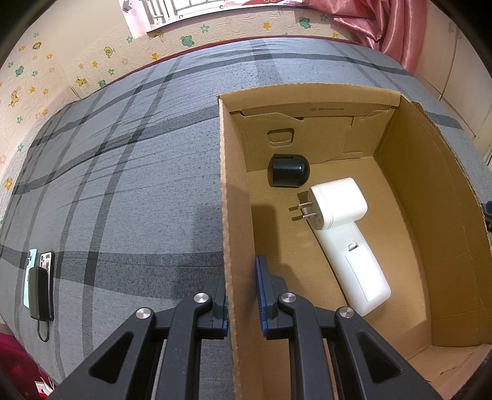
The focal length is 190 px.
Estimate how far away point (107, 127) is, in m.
0.40
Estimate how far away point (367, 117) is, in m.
0.17
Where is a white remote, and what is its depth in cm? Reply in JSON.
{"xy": [360, 270], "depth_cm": 14.6}
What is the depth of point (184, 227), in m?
0.22
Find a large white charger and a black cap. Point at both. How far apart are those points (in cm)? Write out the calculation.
Large white charger: pixel (338, 202), depth ≈ 15.8 cm
Black cap: pixel (287, 175), depth ≈ 20.2 cm
Gap in the image plane ≈ 5.0 cm
Depth gap = 20.2 - 15.8 = 4.4 cm
Distance = sqrt(gap in the image plane^2 + depth gap^2) = sqrt(5.0^2 + 4.4^2) = 6.7 cm
